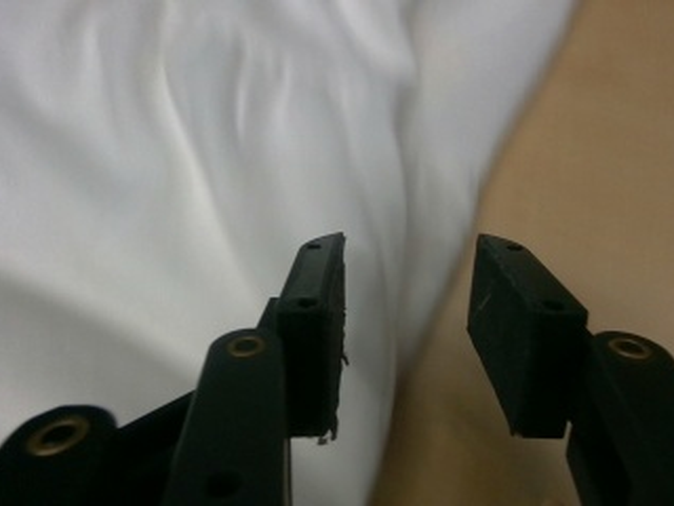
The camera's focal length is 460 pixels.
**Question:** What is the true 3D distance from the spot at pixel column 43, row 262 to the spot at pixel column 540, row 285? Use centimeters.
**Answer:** 20.6 centimeters

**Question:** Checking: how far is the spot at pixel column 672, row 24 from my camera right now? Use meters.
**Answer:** 0.206 meters

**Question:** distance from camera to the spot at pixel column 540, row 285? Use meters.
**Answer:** 0.080 meters

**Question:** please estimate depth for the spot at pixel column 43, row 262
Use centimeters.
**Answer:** 20.5 centimeters

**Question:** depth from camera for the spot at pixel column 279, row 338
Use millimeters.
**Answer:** 70 millimeters

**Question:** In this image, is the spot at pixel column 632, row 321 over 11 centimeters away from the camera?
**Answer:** Yes

